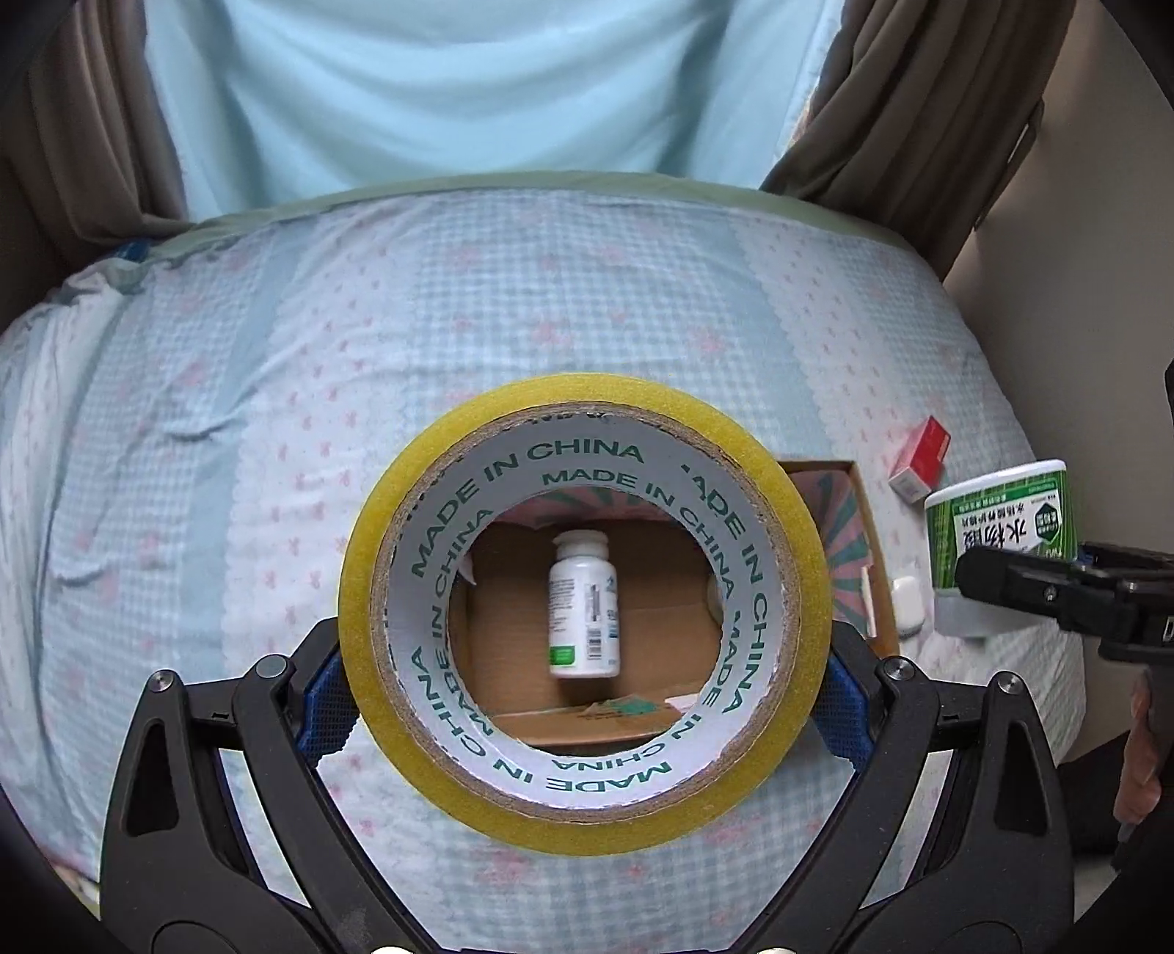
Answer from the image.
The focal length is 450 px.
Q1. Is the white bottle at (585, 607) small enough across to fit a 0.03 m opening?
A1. no

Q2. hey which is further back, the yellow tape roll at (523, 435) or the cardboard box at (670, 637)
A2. Farther: the cardboard box

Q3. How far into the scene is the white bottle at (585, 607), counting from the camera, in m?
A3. It's about 0.292 m away.

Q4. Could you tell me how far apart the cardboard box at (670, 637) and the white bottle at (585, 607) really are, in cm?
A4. They're about 8.8 cm apart.

